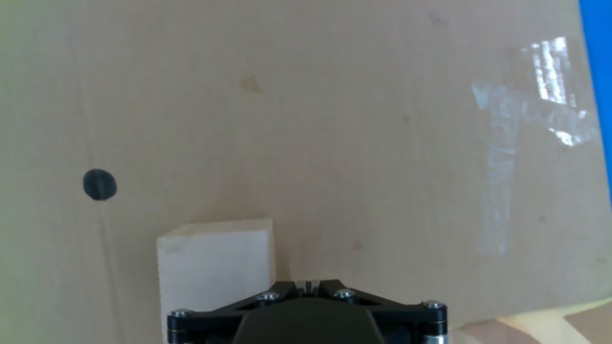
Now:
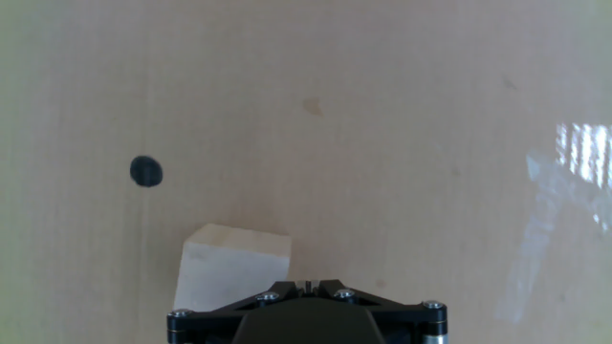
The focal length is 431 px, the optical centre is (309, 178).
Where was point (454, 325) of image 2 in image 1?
hidden
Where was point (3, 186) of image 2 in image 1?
out of view
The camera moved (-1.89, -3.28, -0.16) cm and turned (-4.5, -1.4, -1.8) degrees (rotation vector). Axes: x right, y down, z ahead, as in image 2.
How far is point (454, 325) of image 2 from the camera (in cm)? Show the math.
In image 1: hidden, so can't triangulate
Depth by eye ≈ 30.2 cm
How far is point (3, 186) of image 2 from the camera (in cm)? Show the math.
In image 1: out of view, so can't triangulate
Depth by eye ≈ 28.6 cm
